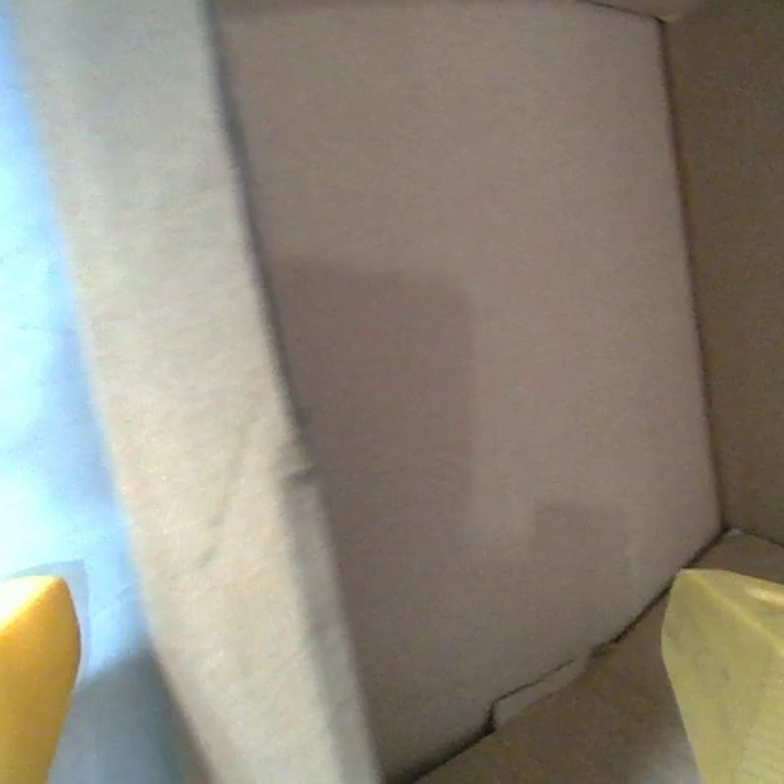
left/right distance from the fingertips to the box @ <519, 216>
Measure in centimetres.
Right 3.1 centimetres

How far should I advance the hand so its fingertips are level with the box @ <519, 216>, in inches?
3.0 inches

